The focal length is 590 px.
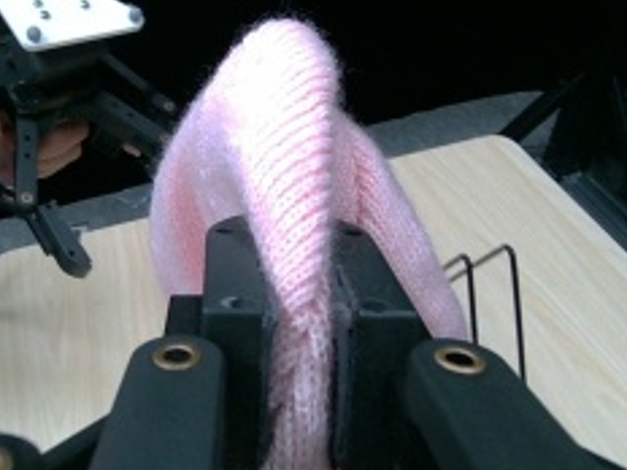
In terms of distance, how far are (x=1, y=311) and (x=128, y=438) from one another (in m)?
0.555

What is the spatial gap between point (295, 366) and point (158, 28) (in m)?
1.189

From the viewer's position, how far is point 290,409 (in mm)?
84

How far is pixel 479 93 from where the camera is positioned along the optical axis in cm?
157.1

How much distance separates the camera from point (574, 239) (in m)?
0.604

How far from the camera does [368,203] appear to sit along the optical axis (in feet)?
0.368

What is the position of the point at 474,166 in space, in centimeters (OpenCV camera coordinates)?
(17.4, -7.7, 67.9)

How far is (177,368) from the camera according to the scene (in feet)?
0.215

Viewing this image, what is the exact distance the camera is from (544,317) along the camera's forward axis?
541 millimetres

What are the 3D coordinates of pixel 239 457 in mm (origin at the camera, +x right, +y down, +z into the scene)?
(-11, 31, 82)

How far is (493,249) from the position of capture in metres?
0.595

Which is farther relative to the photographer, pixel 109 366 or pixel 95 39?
pixel 109 366

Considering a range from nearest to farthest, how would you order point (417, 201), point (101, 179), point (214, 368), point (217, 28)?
point (214, 368) → point (417, 201) → point (217, 28) → point (101, 179)

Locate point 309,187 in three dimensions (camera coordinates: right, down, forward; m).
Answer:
(-0.001, -0.007, 0.088)

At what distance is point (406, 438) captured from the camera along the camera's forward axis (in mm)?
75

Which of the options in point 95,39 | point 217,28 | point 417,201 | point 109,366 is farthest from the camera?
point 217,28

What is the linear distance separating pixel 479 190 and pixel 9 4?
20.25 inches

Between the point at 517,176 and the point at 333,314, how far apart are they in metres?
0.624

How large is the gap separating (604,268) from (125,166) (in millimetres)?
1037

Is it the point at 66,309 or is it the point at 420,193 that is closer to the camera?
the point at 66,309

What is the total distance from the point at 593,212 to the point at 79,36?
5.124 feet

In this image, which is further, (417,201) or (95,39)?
(417,201)

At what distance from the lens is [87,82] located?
30.7 cm
